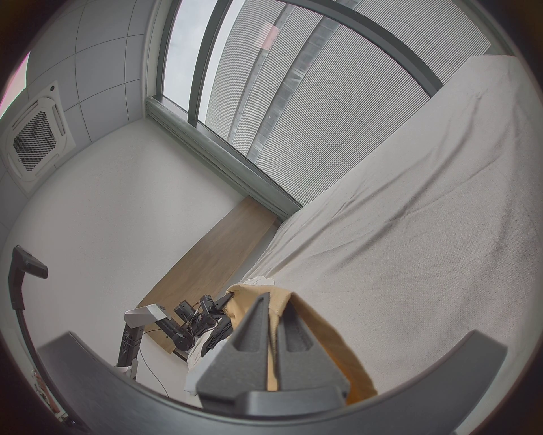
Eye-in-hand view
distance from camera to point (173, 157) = 1418 millimeters
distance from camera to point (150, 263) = 916 millimeters
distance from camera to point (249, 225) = 1372 millimeters
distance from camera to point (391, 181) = 353 millimeters
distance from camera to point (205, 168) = 1554 millimeters
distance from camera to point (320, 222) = 657 millimeters
